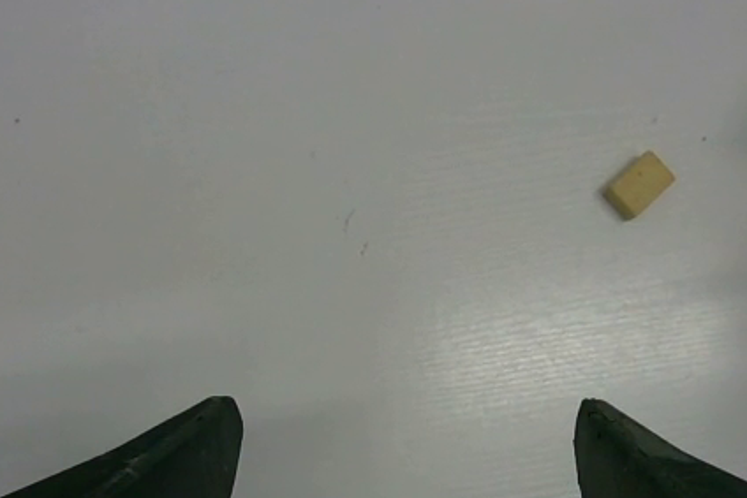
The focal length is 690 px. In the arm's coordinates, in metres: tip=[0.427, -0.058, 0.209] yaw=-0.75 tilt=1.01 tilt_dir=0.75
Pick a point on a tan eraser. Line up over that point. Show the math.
Tan eraser: at (647, 178)
Where the gripper would land: (373, 415)
Offset right in the image: about 0.144 m
Offset up in the image: about 0.126 m
Image right, in the arm's axes = (cos(yaw), sin(yaw)) = (cos(-0.75), sin(-0.75)) = (0.732, -0.682)
Image up, in the arm's axes = (-sin(yaw), cos(yaw)) = (0.682, 0.732)
Move = offset right * image right + offset up * image up = 0.144 * (0.732, -0.682) + 0.126 * (0.682, 0.732) = (0.191, -0.006) m
Target = tip + move = (0.427, -0.058) + (0.191, -0.006) = (0.618, -0.064) m
Distance to move = sqrt(0.191^2 + (-0.006)^2) = 0.191 m
Lined up before moving (within 0.02 m)? 0.191 >= 0.02, so no
